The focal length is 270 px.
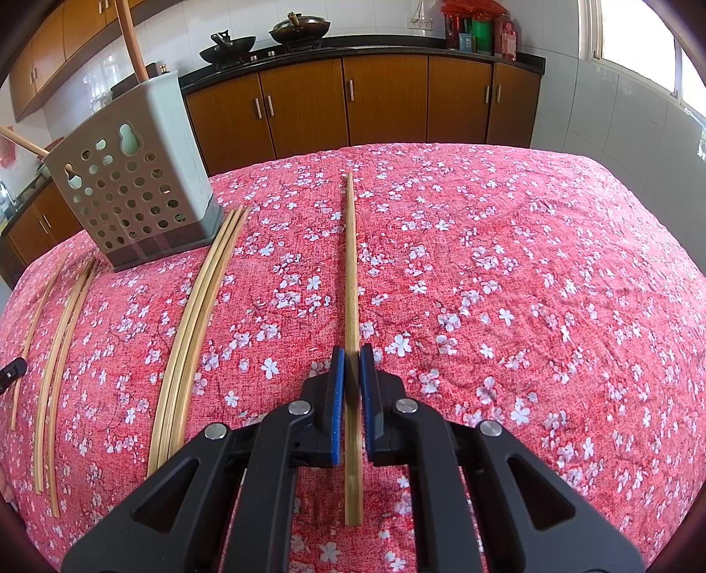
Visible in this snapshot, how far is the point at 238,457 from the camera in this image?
0.205ft

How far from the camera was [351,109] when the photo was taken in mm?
1116

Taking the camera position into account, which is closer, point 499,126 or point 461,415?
point 461,415

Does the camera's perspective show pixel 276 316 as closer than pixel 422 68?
Yes

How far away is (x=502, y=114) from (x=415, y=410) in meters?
1.71

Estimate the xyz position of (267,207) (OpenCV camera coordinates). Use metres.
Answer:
(-0.075, -0.070, 0.227)

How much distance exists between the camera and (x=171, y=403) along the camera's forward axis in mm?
113

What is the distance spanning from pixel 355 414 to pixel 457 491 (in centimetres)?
7.1

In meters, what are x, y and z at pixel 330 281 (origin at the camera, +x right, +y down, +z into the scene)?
(-0.013, -0.003, 0.165)

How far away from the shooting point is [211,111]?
972 millimetres

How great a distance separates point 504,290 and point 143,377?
0.23 metres

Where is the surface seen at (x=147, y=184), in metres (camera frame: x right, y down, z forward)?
(-0.152, -0.075, 0.149)

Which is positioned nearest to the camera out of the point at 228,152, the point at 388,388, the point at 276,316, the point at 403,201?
the point at 388,388

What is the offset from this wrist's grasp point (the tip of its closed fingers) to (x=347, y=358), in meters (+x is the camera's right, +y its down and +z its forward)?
(-0.004, -0.002, -0.002)

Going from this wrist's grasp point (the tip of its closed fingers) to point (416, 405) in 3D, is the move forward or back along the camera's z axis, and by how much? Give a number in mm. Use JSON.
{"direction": "back", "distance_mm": 52}

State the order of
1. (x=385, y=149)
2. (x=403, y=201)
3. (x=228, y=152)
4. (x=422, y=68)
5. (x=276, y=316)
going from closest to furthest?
(x=276, y=316), (x=403, y=201), (x=385, y=149), (x=422, y=68), (x=228, y=152)

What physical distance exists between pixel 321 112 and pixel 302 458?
1.37 m

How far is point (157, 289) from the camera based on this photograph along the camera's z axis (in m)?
0.17

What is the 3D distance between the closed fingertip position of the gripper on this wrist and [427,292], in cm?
5.8

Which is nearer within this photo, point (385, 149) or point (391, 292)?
point (391, 292)

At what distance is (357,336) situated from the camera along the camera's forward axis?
0.14 metres

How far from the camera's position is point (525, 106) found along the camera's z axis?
110.5 centimetres

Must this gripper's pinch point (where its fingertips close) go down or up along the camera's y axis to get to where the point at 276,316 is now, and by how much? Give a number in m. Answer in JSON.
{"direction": "up", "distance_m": 0.019}

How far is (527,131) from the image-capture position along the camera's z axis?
4.049 ft

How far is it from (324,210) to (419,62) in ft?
4.25

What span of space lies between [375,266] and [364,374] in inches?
3.44

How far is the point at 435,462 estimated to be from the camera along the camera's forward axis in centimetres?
5.4
